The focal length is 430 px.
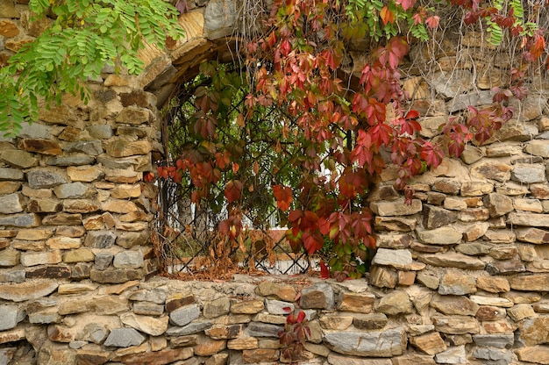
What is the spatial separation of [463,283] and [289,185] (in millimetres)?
1243

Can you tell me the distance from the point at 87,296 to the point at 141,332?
1.27 feet

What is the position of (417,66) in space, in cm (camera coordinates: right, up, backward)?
(87, 71, -262)

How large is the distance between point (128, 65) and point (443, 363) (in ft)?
7.85

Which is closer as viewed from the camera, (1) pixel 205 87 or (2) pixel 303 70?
(2) pixel 303 70

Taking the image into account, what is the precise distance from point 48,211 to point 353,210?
1861 millimetres

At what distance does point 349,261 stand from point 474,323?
31.2 inches

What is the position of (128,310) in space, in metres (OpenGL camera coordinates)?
(-0.87, -0.76, -2.54)

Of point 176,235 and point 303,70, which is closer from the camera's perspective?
point 303,70

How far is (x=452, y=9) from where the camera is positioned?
8.30 feet

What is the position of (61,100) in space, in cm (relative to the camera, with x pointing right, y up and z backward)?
(-127, 49, -254)

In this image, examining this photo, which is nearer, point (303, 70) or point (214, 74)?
point (303, 70)

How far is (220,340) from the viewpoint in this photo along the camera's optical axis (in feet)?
8.47

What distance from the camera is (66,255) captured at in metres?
2.51

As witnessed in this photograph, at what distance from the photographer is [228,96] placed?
2.88 meters

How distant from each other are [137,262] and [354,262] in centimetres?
135

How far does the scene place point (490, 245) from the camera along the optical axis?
2502 mm

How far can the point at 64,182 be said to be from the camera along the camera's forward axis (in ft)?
8.32

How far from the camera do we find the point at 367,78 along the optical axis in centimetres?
239

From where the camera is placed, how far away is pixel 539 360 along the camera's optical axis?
2463mm

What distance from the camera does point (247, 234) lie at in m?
2.88
